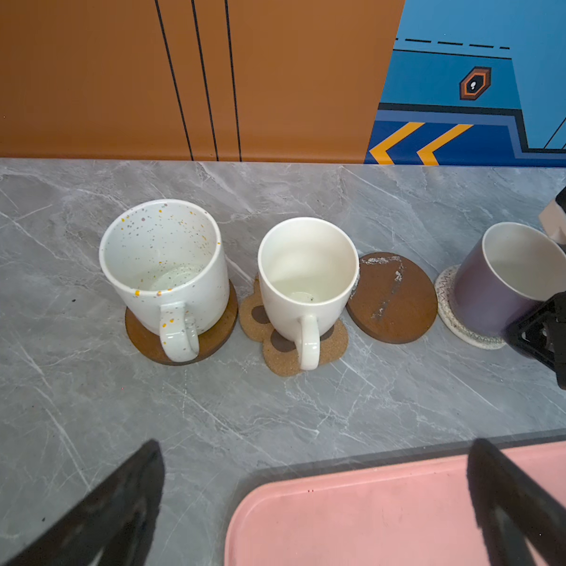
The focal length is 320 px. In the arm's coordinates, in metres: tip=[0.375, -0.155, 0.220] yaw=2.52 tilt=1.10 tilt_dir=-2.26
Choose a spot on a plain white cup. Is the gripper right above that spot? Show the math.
Plain white cup: at (307, 254)
Spot straight below the gripper: (281, 501)
Gap right in the image ≈ 0.010 m
Gap up in the image ≈ 0.180 m
Image right, in the arm's axes = (cos(yaw), sin(yaw)) = (cos(2.52), sin(2.52)) = (-0.813, 0.582)
Image up, in the arm's axes = (-sin(yaw), cos(yaw)) = (-0.582, -0.813)
Move = gap right * image right + gap up * image up = 0.010 * (-0.813, 0.582) + 0.180 * (-0.582, -0.813) = (-0.113, -0.141) m
Target = tip + move = (0.375, -0.155) + (-0.113, -0.141) = (0.262, -0.296) m
Length of the move = sqrt((-0.113)^2 + (-0.141)^2) = 0.181 m
Lined up (within 0.02 m)? 0.181 >= 0.02, so no
